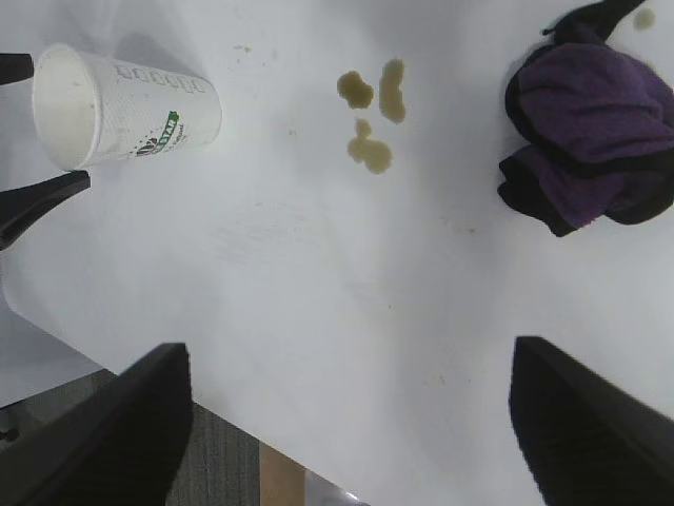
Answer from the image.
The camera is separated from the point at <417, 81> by 334 mm.
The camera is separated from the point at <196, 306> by 499 mm.
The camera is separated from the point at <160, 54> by 476 mm.
